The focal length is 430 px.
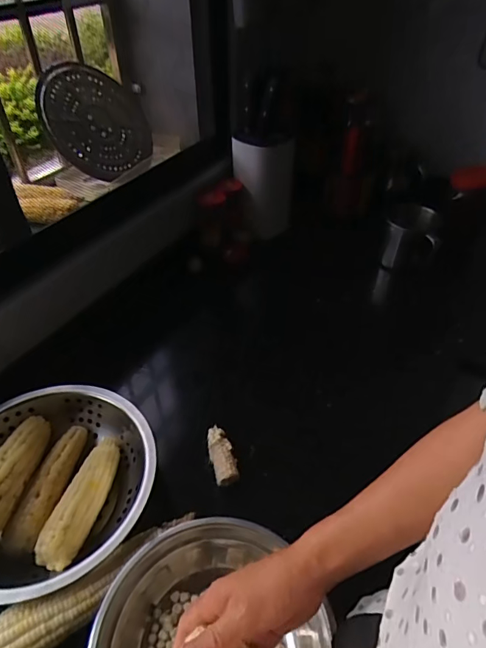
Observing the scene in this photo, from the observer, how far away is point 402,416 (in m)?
0.694

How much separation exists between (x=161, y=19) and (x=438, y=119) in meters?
0.686

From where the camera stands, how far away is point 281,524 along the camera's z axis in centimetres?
56.8

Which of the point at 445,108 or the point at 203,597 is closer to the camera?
the point at 203,597

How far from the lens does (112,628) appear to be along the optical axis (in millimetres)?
413

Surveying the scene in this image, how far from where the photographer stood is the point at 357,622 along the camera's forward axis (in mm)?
352

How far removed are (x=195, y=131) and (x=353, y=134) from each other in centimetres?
39.0

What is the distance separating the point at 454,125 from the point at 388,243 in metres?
0.406

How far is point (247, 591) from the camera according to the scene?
340mm

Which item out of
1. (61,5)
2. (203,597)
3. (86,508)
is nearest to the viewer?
(203,597)

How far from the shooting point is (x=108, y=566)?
464 mm

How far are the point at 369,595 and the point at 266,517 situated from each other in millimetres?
205

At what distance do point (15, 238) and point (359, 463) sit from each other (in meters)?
0.600

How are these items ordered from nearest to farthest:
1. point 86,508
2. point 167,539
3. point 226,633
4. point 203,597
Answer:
point 226,633 → point 203,597 → point 167,539 → point 86,508

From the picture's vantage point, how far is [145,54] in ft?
3.319

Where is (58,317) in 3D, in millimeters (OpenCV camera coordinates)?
(-314, -11, 731)

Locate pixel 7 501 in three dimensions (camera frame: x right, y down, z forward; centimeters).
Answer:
(-27.6, 20.8, 50.4)

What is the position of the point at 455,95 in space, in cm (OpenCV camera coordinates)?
(48.7, -52.3, 98.7)

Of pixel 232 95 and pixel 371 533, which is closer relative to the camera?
pixel 371 533

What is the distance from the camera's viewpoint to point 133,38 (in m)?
1.004

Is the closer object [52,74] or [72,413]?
[72,413]

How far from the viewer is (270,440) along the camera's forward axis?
61.3 cm

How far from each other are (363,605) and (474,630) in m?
0.263
